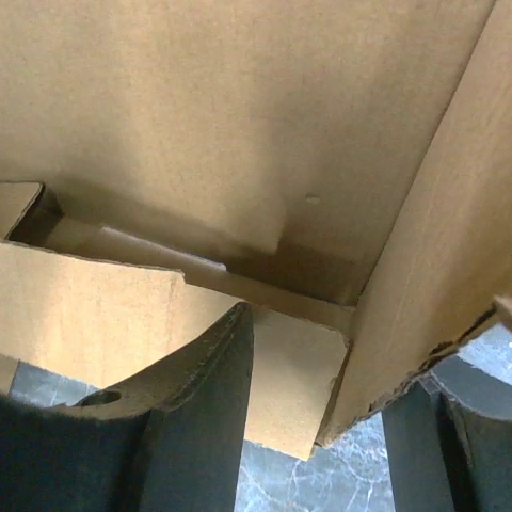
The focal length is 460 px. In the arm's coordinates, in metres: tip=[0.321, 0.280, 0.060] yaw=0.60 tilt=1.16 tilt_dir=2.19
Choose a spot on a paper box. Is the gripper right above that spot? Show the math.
Paper box: at (358, 164)
Going straight down, the gripper lands at: (317, 325)
Offset right in the image ~ 0.015 m
Offset up in the image ~ 0.039 m
Image right, in the arm's axes = (cos(yaw), sin(yaw)) = (cos(0.60), sin(0.60)) = (0.825, 0.565)
Image up, in the arm's axes = (-sin(yaw), cos(yaw)) = (-0.565, 0.825)
Move = offset right * image right + offset up * image up = 0.015 * (0.825, 0.565) + 0.039 * (-0.565, 0.825) = (-0.010, 0.041) m
Target = tip + move = (0.321, 0.280) + (-0.010, 0.041) = (0.311, 0.321) m
Distance to move = sqrt((-0.010)**2 + 0.041**2) = 0.042 m
Lined up (within 0.02 m)? 0.042 >= 0.02, so no
